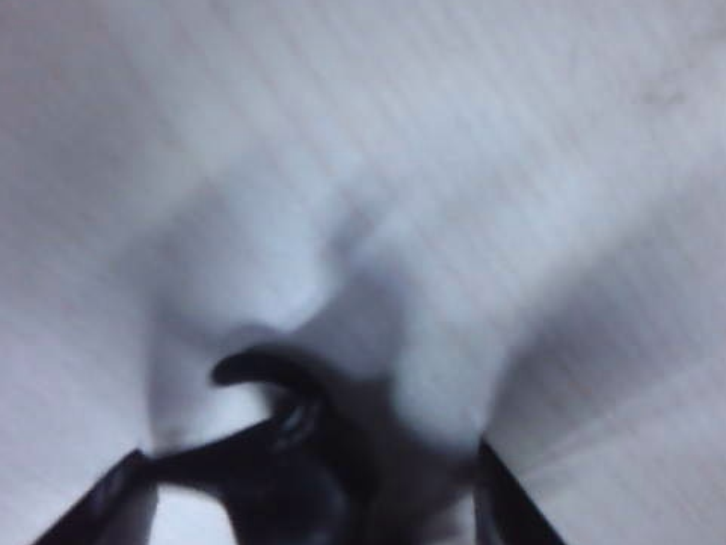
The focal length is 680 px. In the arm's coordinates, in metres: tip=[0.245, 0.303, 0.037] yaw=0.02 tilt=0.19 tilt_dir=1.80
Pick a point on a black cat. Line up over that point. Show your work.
Black cat: pixel (287, 461)
Spot straight below the gripper: (320, 448)
Offset right in the image ~ -0.004 m
Offset up in the image ~ -0.002 m
Image right, in the arm's axes = (cos(yaw), sin(yaw)) = (cos(0.02), sin(0.02)) = (1.000, 0.020)
Image up, in the arm's axes = (-sin(yaw), cos(yaw)) = (-0.020, 1.000)
Move = offset right * image right + offset up * image up = -0.004 * (1.000, 0.020) + (-0.002) * (-0.020, 1.000) = (-0.004, -0.002) m
Goal = tip + move = (0.245, 0.303) + (-0.004, -0.002) = (0.241, 0.301) m
Length of the move = sqrt((-0.004)**2 + (-0.002)**2) = 0.004 m
Already lined up (within 0.02 m)? 0.004 < 0.02, so yes
